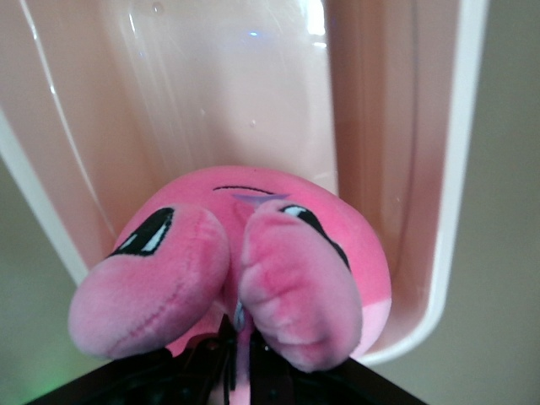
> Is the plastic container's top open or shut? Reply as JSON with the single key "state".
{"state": "open"}
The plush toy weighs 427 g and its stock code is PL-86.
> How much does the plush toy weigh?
The plush toy weighs 427 g.
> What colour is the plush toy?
The plush toy is pink.
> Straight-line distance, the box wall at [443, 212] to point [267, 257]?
Around 13.9 centimeters.
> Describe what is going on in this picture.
A pink plush toy with black-and-white eye markings is at the black gripper at the bottom of the view. Behind it is a pale, glossy plastic container with an open top. The surface around the container is a plain greyish colour.
